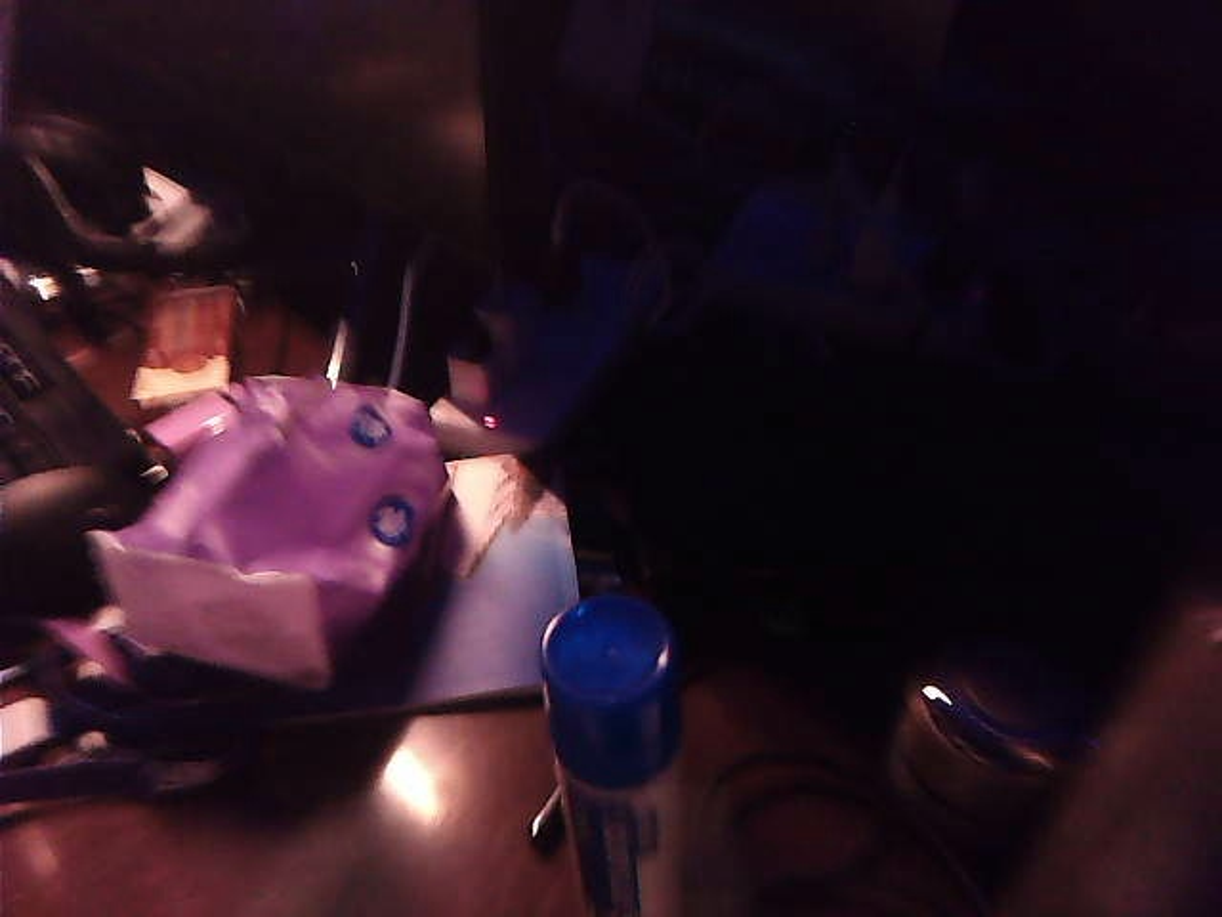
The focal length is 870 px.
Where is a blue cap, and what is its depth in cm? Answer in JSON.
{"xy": [608, 650], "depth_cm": 23.3}
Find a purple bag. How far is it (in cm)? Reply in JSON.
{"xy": [291, 516], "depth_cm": 37.2}
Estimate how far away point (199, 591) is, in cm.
34.8
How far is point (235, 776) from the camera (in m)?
0.36
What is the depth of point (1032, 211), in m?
0.60
